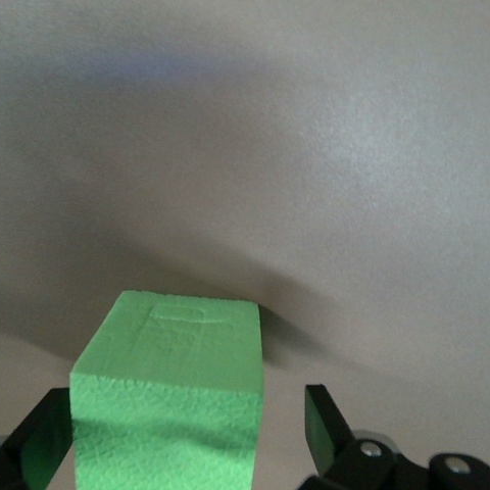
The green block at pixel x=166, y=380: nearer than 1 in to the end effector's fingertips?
no
